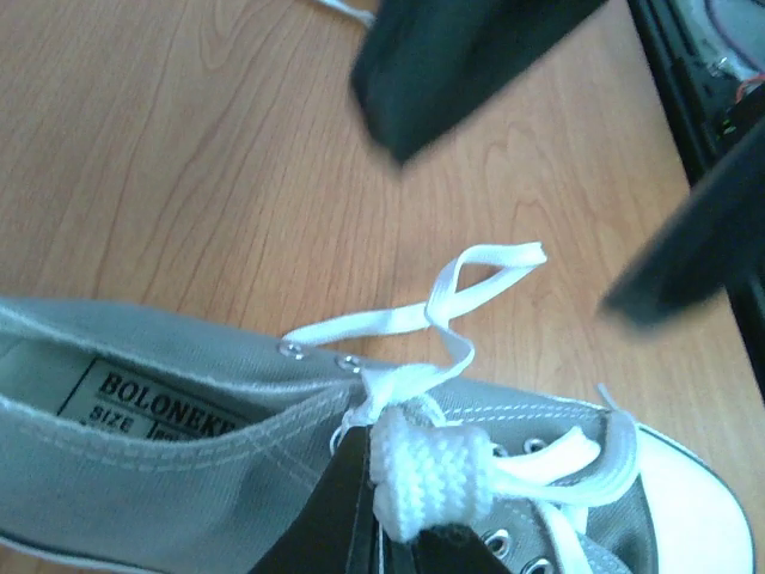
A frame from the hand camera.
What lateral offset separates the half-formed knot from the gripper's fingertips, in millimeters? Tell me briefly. Something like 7 mm right.
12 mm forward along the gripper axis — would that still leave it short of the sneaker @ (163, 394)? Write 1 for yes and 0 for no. 1
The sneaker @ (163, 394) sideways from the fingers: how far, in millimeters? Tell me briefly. 59 mm left.
